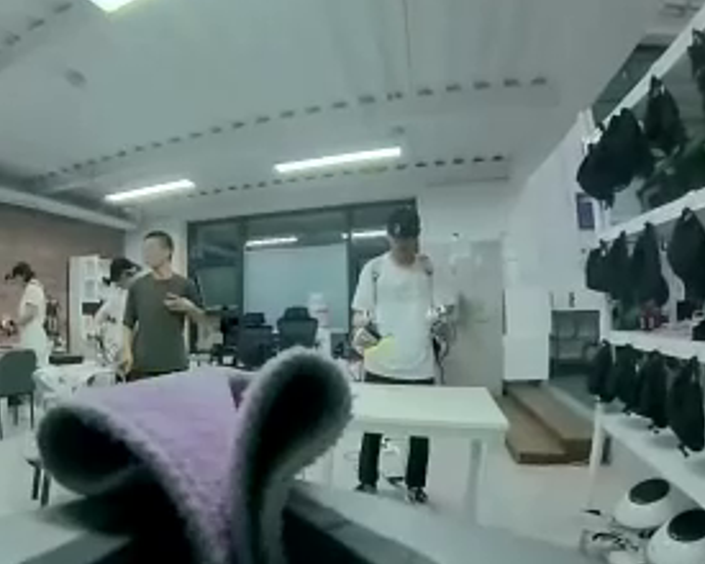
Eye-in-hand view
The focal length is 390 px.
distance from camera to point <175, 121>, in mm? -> Approximately 3177 mm
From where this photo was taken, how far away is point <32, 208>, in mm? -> Approximately 3781 mm
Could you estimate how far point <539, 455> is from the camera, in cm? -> Approximately 265.4 cm
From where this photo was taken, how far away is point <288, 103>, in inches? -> Approximately 124.8 in
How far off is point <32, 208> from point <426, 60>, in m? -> Approximately 4.795 m
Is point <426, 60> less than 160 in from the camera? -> Yes
